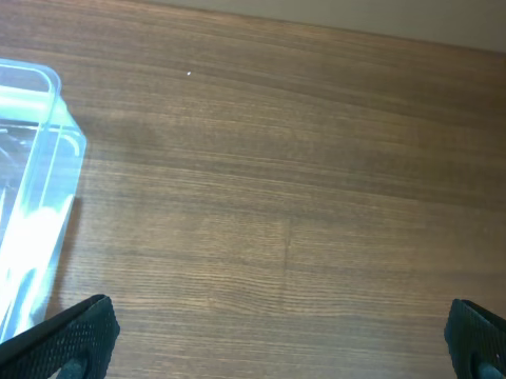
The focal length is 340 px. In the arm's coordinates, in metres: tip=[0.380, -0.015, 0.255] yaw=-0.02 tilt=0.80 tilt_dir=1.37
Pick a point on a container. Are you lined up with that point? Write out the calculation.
Container: at (15, 137)
Where the gripper would land, going straight down: (231, 315)
Offset right in the image: about -0.241 m
Offset up in the image: about 0.175 m
Image right, in the arm's axes = (cos(yaw), sin(yaw)) = (cos(-0.02), sin(-0.02)) = (1.000, -0.020)
Image up, in the arm's axes = (-sin(yaw), cos(yaw)) = (0.020, 1.000)
Move = offset right * image right + offset up * image up = -0.241 * (1.000, -0.020) + 0.175 * (0.020, 1.000) = (-0.237, 0.180) m
New position = tip + move = (0.380, -0.015) + (-0.237, 0.180) = (0.143, 0.165) m
Distance to move = sqrt((-0.237)^2 + 0.180^2) = 0.298 m
Lined up (within 0.02 m)? 0.298 >= 0.02, so no
